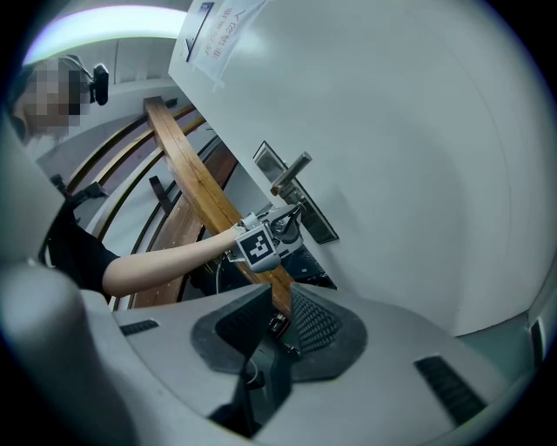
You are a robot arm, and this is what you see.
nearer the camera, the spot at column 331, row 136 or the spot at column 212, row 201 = spot at column 331, row 136
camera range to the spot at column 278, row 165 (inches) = 12.3
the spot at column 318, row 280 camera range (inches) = 45.5
